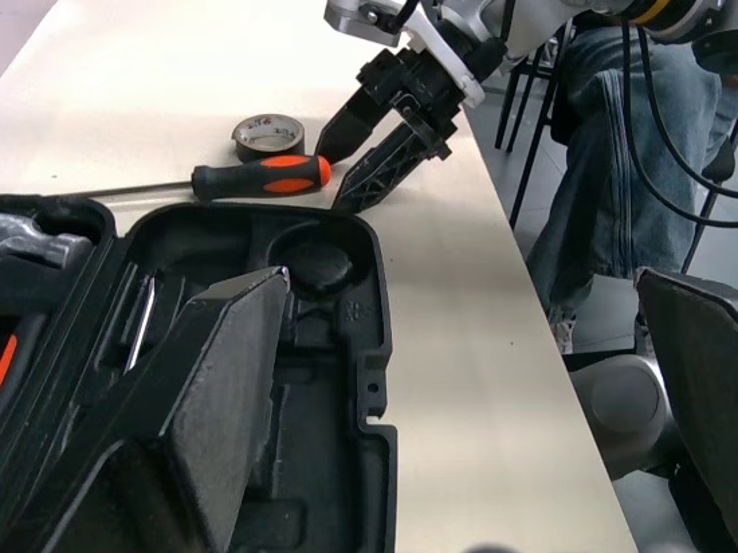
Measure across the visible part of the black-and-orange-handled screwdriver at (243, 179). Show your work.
Actual size ≈ 9.0 cm
Opposite edges: (192, 186), (330, 169)
Size in pixels = √((330 - 192)² + (186 - 169)²) = 139 px
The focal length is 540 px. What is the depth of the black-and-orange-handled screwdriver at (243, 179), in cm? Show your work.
Depth = focal length × actual size / size in pixels = 540 × 9.0 / 139 = 35.0 cm
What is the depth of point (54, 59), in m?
0.432
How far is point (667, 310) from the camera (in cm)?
9.2
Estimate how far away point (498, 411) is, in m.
0.266
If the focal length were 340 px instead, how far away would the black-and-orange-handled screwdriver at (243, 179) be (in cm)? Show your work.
Depth = focal length × actual size / size in pixels = 340 × 9.0 / 139 = 22.0 cm
